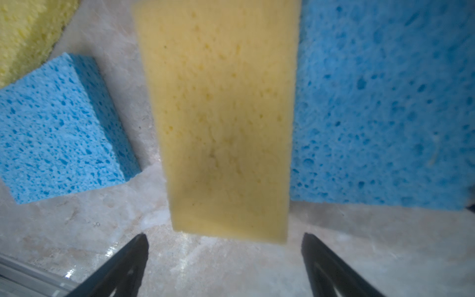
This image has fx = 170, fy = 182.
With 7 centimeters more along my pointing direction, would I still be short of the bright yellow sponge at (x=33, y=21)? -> no
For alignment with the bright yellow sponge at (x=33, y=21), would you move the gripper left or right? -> left
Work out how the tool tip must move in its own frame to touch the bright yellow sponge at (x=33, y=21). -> 10.7 centimeters left, 10.6 centimeters up, 4.7 centimeters forward
